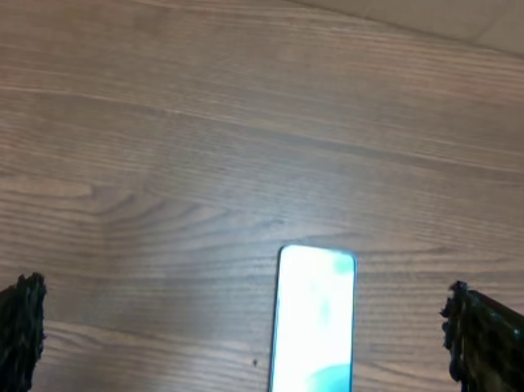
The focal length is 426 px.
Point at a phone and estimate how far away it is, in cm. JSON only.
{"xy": [314, 315], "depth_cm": 39.3}
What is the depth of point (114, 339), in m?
0.367
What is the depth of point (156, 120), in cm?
42.8
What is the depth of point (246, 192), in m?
0.423
